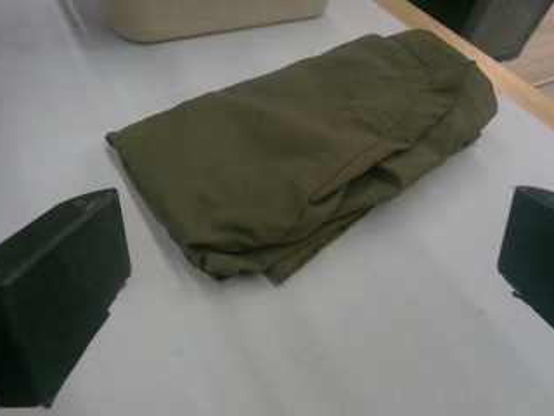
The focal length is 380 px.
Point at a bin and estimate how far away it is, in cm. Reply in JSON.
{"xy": [206, 18], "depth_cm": 37.1}
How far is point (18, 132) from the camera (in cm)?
27.0
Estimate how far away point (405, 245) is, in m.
0.259
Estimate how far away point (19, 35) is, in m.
0.343
